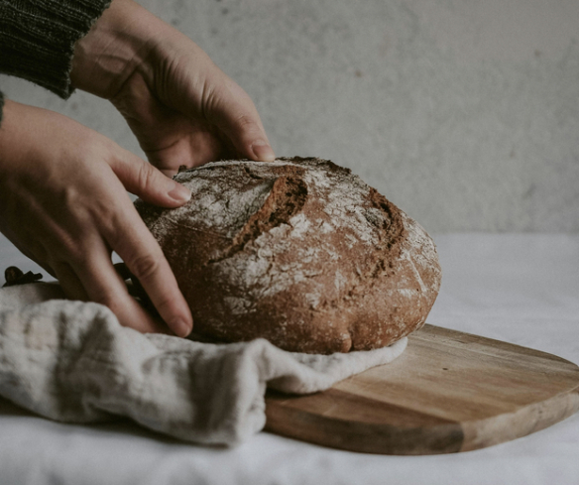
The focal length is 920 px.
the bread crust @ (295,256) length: 0.195 meters
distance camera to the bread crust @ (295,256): 0.571 meters
